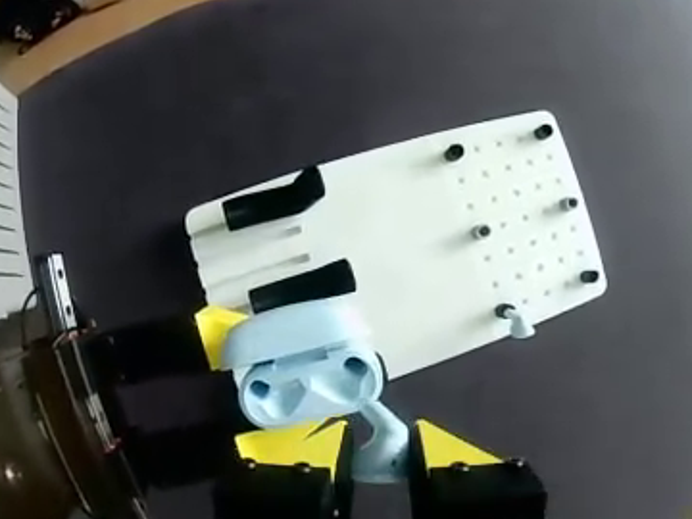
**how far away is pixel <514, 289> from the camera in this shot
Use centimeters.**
28.2 cm from the camera.

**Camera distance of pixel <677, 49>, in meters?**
Around 0.306 m.

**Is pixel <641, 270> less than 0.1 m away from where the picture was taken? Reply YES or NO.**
NO

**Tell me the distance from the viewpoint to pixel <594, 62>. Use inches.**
Pixel <594, 62> sits about 11.9 in away.

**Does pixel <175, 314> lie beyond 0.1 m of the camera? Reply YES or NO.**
YES

